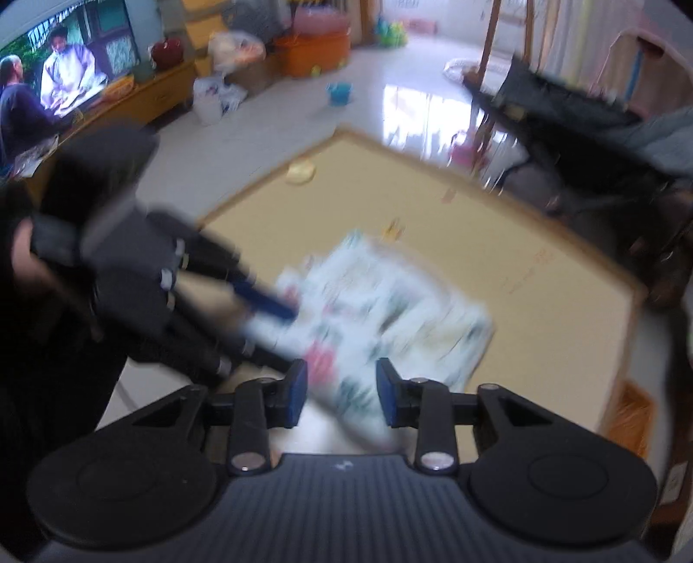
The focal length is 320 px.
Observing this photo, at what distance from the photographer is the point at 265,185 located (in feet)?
1.326

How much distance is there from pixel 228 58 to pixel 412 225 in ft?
6.215

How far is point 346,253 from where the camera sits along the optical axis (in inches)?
11.41

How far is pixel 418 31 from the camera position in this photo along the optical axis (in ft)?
9.607

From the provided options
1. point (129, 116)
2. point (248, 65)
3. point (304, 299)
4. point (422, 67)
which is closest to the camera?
point (304, 299)

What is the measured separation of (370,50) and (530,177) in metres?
2.116

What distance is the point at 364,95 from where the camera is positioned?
64.10 inches

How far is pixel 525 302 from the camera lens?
291mm

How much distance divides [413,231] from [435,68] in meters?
2.429

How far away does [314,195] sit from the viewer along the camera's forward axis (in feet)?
1.269

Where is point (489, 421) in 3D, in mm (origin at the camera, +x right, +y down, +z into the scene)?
(38, 34, 74)

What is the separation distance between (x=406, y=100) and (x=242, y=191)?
1616 millimetres

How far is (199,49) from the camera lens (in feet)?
4.677

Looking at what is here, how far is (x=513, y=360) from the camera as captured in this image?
25.9cm

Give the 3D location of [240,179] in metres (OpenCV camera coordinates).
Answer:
(-0.415, -0.451, 1.201)

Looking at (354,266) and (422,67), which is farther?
(422,67)

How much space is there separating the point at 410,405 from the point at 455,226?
0.952ft

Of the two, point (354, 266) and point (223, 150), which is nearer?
point (354, 266)

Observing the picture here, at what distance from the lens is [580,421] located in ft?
0.720

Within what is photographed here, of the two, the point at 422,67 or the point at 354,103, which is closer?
the point at 354,103

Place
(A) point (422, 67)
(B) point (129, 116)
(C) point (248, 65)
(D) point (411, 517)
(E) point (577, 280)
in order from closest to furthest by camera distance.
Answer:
1. (D) point (411, 517)
2. (E) point (577, 280)
3. (B) point (129, 116)
4. (C) point (248, 65)
5. (A) point (422, 67)

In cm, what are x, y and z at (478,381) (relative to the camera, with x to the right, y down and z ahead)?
(11.5, 7.6, 25.0)

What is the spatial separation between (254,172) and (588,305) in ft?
4.059
